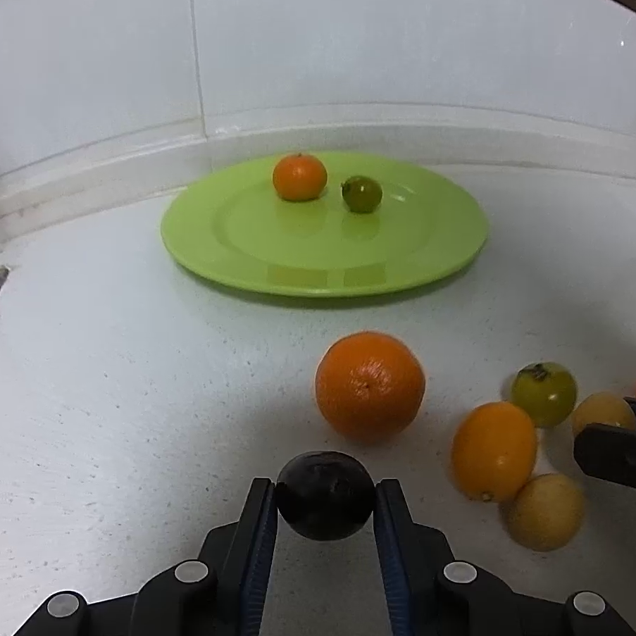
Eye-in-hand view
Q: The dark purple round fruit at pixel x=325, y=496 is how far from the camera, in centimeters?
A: Around 11.0 cm.
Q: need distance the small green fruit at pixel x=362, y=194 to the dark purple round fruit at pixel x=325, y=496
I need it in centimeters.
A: Around 23.7 cm.
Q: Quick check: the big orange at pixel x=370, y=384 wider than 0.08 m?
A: No.
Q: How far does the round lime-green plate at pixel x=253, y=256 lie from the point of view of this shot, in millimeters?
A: Around 250 mm.
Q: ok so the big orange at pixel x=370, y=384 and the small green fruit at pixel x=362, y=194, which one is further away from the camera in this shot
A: The small green fruit.
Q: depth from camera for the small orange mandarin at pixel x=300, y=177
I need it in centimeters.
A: Around 29.2 cm.
